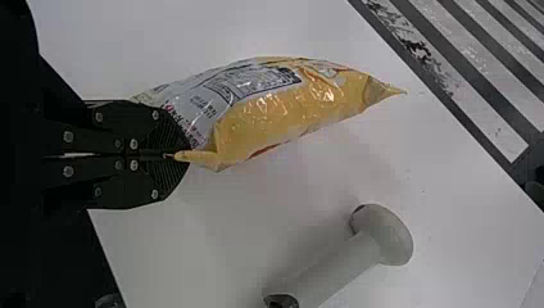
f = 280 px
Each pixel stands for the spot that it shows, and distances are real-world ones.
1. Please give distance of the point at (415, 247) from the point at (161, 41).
43.0cm
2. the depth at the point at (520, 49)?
320.5cm
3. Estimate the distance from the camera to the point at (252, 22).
47.0cm
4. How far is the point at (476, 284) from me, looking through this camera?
35.4cm
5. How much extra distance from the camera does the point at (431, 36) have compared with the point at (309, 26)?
202.2cm
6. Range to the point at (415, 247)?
35.1cm
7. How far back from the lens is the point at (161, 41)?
37.8cm
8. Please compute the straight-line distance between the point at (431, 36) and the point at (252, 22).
268.2cm
